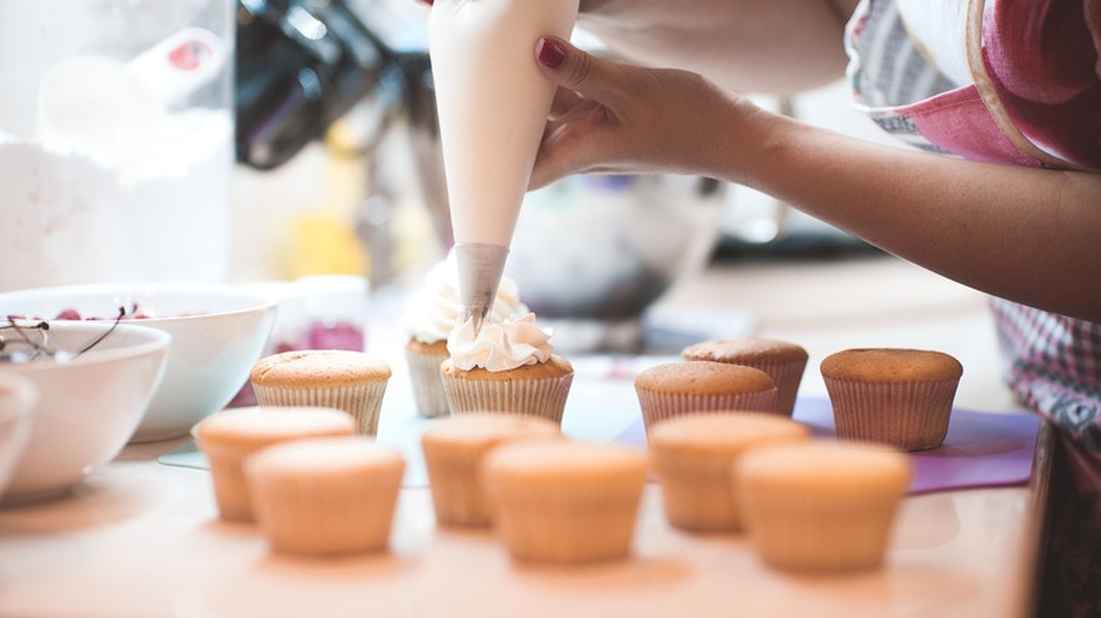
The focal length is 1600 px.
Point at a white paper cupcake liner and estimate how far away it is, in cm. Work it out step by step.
Location: (566, 521)
Endpoints: (493, 519), (635, 521)
Apparent size = sqrt((635 - 493)^2 + (521 - 519)^2) = 142 px
Actual size: about 5.6 cm
Depth = focal length * actual size / apparent size = 1600 * 5.6 / 142 = 63.1 cm
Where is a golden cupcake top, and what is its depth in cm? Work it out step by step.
Location: (826, 466)
Endpoints: (738, 464), (911, 469)
Apparent size = sqrt((911 - 738)^2 + (469 - 464)^2) = 173 px
Actual size: about 6.7 cm
Depth = focal length * actual size / apparent size = 1600 * 6.7 / 173 = 62.0 cm
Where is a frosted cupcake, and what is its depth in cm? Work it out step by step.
Location: (439, 326)
Endpoints: (417, 409), (453, 251)
Apparent size = sqrt((453 - 417)^2 + (409 - 251)^2) = 162 px
Actual size: about 9.7 cm
Depth = focal length * actual size / apparent size = 1600 * 9.7 / 162 = 95.8 cm
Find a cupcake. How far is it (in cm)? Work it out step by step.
Location: (820, 503)
Endpoints: (741, 505), (901, 498)
Apparent size = sqrt((901 - 741)^2 + (505 - 498)^2) = 160 px
Actual size: about 6.2 cm
Depth = focal length * actual size / apparent size = 1600 * 6.2 / 160 = 62.0 cm
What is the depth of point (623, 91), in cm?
80.4
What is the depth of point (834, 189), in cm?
82.2
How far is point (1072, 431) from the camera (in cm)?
87.8
